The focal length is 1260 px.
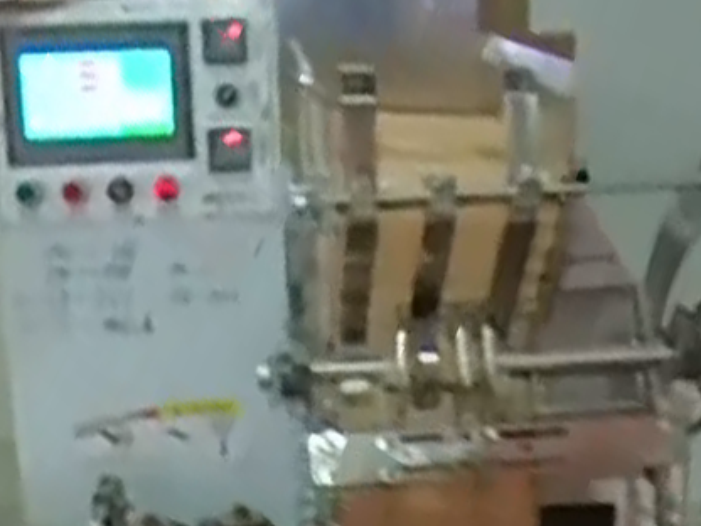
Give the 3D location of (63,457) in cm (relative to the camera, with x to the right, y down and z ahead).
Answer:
(-32.6, 22.1, 142.7)

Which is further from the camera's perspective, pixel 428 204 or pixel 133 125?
pixel 133 125

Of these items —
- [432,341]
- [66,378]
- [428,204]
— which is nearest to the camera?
[428,204]

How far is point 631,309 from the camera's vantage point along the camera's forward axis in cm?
135.1

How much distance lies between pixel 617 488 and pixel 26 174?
74.1cm

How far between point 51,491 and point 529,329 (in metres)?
0.58

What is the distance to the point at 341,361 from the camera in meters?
1.25

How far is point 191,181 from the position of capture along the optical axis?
1381 millimetres

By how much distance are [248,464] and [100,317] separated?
0.24 m

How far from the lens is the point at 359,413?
4.219 ft

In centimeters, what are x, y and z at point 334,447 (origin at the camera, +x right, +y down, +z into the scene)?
(-1.5, 17.9, 121.5)

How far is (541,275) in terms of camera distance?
3.982ft

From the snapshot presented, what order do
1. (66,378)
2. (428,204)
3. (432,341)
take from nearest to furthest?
1. (428,204)
2. (432,341)
3. (66,378)

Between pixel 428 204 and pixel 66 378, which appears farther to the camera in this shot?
pixel 66 378

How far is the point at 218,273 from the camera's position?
4.482 feet

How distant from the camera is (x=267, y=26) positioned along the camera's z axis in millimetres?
1365

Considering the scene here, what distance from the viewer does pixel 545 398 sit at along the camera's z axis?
4.487 ft

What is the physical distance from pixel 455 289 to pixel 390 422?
158 millimetres

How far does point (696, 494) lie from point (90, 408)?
0.78 meters

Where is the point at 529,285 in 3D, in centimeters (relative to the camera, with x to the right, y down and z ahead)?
(17.6, 2.2, 123.7)

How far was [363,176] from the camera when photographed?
3.821 ft

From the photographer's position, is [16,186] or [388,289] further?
[16,186]

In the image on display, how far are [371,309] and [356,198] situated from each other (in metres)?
0.18
